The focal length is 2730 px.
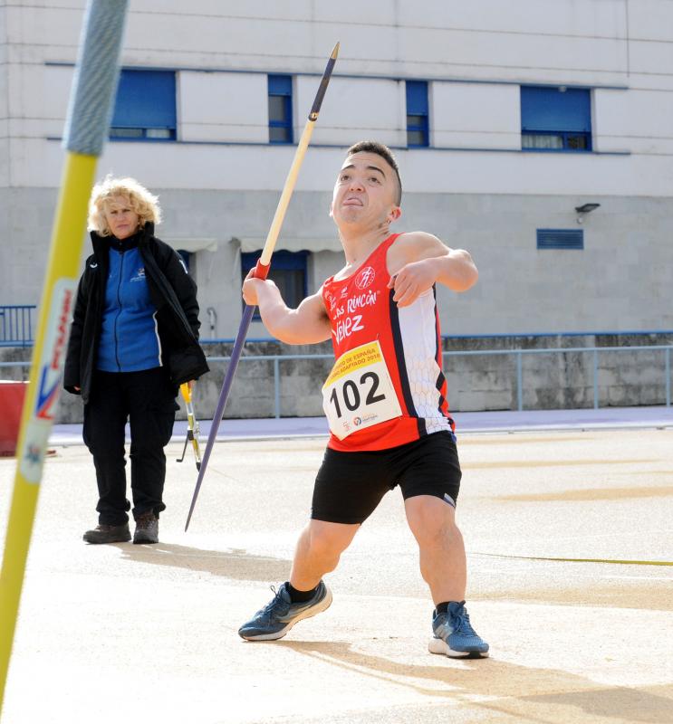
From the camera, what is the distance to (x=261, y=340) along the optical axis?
41.3m

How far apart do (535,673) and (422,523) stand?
0.89 meters

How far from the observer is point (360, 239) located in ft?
29.7

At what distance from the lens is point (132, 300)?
14.0m

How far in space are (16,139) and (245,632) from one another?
38.3 meters

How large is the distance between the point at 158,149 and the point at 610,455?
23.8 m

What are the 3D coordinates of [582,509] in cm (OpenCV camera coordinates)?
(153, 91, 1691)

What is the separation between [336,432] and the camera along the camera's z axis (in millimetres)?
8664

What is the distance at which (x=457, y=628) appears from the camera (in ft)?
25.9

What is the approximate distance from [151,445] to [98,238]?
3.66ft

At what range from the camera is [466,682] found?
720 centimetres

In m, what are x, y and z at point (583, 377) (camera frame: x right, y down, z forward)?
(3.86, 0.25, 42.57)

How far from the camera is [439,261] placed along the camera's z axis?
27.2 feet

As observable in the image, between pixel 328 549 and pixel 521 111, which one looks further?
pixel 521 111

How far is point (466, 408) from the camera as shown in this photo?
4124 centimetres

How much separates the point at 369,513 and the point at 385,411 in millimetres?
396

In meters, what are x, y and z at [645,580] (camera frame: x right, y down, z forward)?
(1.26, 0.89, 11.09)

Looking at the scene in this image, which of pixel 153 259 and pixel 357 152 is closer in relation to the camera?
pixel 357 152

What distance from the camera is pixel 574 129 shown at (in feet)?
177

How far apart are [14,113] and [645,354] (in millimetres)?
11524

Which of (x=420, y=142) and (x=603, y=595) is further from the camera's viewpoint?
(x=420, y=142)

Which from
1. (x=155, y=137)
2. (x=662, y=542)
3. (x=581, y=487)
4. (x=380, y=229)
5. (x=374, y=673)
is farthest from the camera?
(x=155, y=137)

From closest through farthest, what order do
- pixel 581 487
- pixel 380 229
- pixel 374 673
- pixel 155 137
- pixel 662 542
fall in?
pixel 374 673 < pixel 380 229 < pixel 662 542 < pixel 581 487 < pixel 155 137
